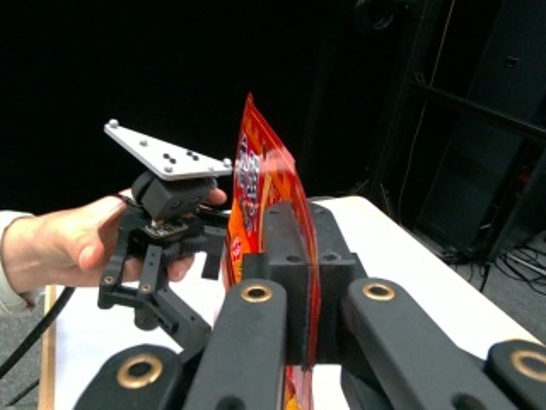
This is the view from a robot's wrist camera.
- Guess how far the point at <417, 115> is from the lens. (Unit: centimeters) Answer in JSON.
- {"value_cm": 151.4}
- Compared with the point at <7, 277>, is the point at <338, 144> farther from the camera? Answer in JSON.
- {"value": true}
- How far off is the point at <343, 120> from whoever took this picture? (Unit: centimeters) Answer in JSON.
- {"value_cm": 158.2}
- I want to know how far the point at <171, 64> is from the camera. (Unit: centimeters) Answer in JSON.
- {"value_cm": 113.0}
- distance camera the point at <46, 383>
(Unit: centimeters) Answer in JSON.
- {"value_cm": 35.4}
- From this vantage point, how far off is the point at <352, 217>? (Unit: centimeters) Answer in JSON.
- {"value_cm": 69.2}
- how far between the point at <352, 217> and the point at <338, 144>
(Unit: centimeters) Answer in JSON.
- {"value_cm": 100.5}
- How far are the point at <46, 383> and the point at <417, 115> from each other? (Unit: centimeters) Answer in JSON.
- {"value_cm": 151.1}
